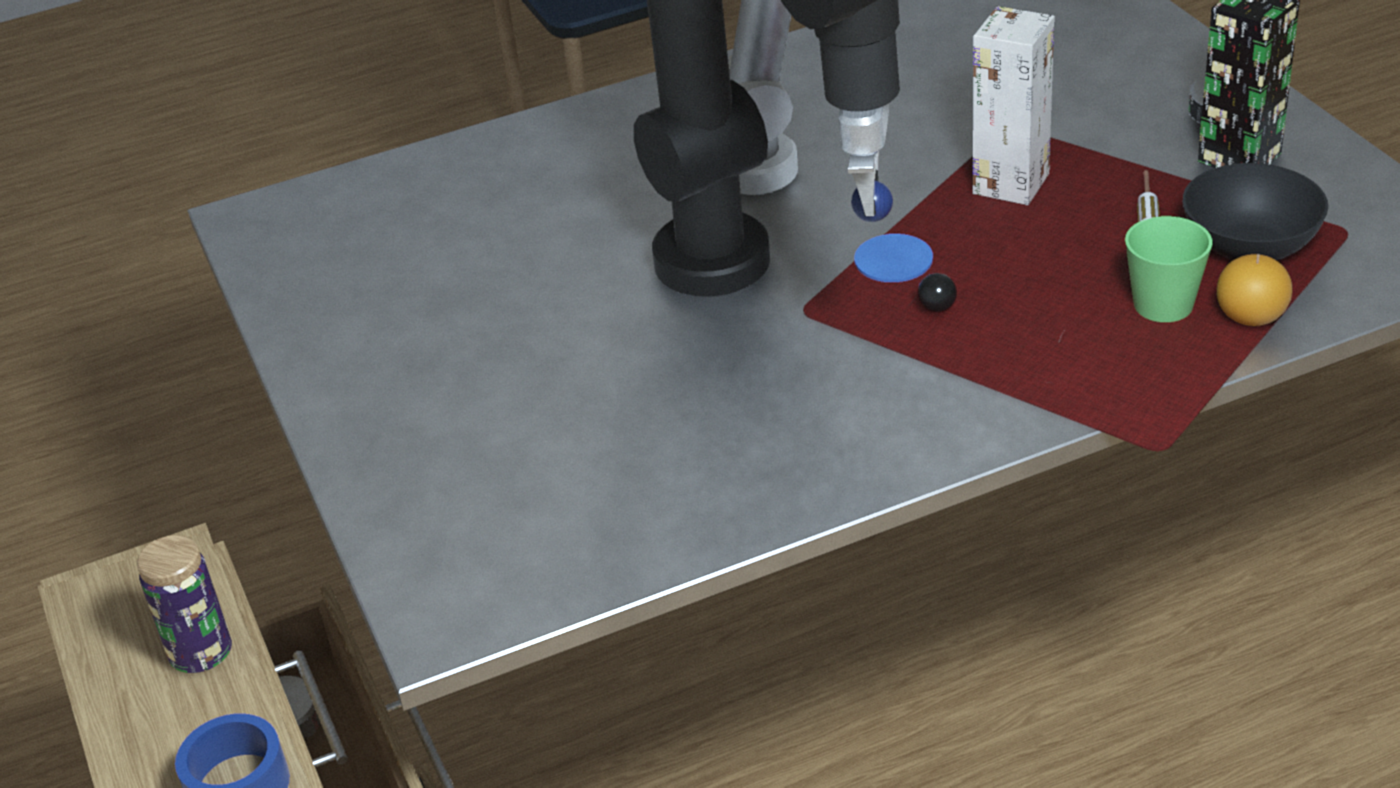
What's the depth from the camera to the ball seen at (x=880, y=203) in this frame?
about 1.88 metres
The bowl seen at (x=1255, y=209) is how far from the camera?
about 2.23 metres
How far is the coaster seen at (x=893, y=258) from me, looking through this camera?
about 2.23 metres
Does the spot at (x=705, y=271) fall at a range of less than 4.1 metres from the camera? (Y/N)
Y
